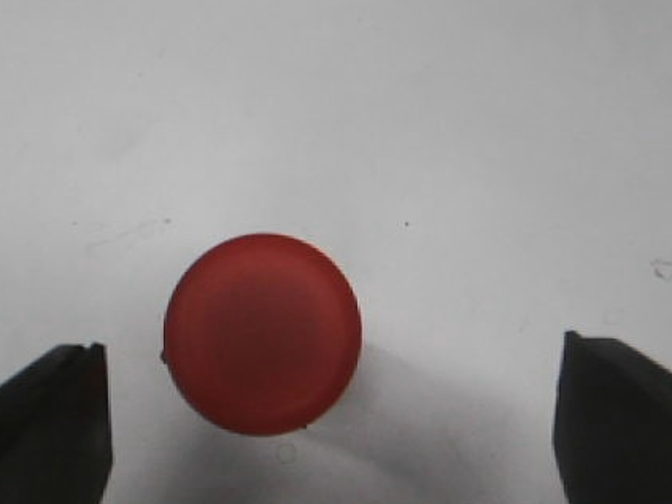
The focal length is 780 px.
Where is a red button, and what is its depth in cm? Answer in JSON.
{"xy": [262, 314], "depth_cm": 15.2}
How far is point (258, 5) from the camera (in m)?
0.253
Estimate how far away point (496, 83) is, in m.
0.254
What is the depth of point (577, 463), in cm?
11.1
